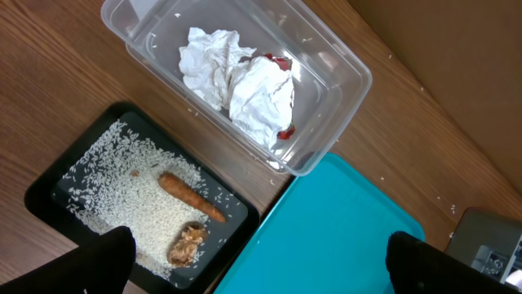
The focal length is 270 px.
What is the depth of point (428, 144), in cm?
53.0
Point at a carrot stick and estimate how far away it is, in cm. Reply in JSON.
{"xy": [173, 184], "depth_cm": 38.4}
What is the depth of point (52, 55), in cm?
36.5
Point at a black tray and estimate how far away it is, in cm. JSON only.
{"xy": [46, 195], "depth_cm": 36.2}
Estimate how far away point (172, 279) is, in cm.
40.6
